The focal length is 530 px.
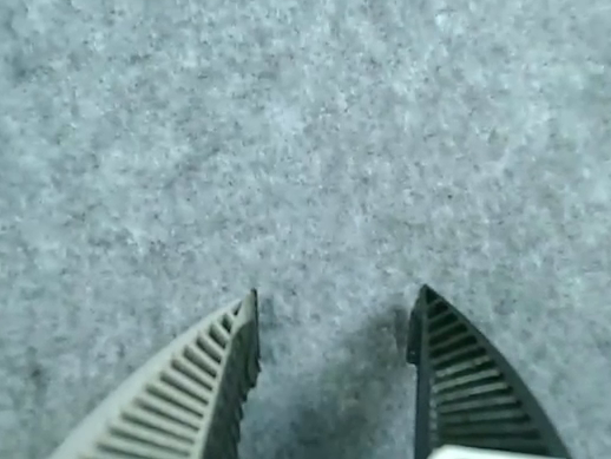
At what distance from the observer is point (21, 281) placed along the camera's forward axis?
135 millimetres

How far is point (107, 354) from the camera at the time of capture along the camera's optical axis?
0.13 m

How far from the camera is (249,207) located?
138 mm

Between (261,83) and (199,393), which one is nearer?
(199,393)

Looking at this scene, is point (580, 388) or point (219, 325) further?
point (580, 388)

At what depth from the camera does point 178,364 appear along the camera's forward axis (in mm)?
101

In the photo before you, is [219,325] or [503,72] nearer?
[219,325]

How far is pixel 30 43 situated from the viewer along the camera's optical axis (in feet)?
0.46

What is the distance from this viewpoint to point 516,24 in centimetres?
14.6

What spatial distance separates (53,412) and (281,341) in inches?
2.29

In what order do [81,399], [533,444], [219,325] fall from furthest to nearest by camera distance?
[81,399]
[219,325]
[533,444]

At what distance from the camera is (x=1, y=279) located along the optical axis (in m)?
0.14

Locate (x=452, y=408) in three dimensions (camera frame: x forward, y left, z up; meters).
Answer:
(0.090, -0.025, -0.031)

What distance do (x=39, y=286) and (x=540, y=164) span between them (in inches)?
5.26

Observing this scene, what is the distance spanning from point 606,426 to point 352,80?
0.363 ft

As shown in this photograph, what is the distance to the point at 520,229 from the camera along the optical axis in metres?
0.14

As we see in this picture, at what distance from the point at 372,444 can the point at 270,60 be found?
0.333 feet

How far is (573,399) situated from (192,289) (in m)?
0.10

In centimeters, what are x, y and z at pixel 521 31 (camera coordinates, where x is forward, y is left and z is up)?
(14.6, -5.9, 5.4)

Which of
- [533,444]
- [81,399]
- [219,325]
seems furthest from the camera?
[81,399]

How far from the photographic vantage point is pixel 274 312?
5.31 inches

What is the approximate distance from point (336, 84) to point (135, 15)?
55 mm

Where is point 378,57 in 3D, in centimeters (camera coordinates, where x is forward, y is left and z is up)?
(14.4, -1.9, 4.6)
